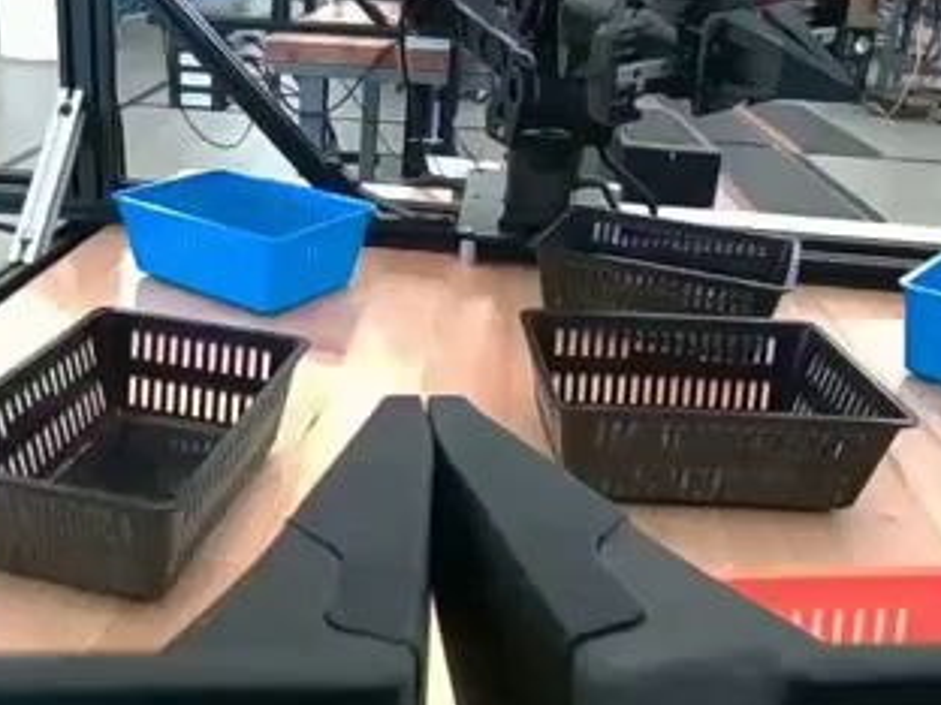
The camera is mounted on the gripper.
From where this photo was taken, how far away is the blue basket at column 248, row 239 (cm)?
62.9 cm
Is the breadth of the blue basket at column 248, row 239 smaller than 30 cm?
Yes
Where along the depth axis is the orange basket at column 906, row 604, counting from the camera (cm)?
31.5 cm
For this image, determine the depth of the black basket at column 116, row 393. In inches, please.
20.1 in
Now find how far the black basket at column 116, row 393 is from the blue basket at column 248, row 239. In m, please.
0.157 m
